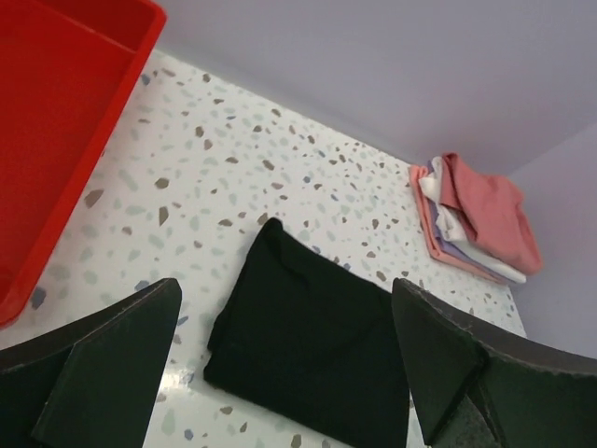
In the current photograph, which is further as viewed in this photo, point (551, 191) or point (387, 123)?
point (551, 191)

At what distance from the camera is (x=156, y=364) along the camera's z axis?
0.123 metres

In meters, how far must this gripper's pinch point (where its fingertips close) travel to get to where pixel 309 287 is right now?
0.332

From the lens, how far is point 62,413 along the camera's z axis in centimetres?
7.5

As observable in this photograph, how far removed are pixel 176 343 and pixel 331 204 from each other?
13.04 inches

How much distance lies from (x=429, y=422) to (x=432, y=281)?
0.586m

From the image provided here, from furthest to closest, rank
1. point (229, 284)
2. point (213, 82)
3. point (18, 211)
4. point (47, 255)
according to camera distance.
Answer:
point (213, 82) > point (229, 284) > point (18, 211) > point (47, 255)

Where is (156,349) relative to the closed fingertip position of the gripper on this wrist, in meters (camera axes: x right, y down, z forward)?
(-0.042, 0.017, -0.025)

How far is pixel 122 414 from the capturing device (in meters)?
0.100

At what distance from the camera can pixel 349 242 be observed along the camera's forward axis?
0.583 meters

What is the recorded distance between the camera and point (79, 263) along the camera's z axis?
351mm

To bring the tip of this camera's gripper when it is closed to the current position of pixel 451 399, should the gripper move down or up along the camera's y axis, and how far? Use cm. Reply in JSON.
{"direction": "down", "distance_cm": 1.9}

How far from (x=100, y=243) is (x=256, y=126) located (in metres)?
0.313

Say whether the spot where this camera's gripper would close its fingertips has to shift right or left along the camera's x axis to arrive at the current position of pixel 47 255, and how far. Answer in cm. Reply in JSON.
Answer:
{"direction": "left", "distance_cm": 18.7}

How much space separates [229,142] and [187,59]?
166 millimetres

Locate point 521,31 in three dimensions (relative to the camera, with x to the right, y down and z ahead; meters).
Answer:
(0.354, -0.319, 0.586)

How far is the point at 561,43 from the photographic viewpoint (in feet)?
2.007

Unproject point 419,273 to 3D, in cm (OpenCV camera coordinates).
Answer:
(20.5, 8.2, 64.8)

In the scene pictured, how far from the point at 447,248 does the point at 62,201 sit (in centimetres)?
60.7

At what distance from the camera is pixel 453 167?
0.726 metres

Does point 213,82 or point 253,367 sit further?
point 213,82

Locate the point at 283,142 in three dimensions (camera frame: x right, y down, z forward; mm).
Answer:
(-36, -141, 607)

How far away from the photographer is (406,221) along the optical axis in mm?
700

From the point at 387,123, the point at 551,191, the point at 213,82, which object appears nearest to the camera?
the point at 213,82

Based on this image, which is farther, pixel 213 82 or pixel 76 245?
pixel 213 82

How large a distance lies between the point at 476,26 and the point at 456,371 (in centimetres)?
64.6

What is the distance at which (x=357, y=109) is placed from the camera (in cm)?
70.6
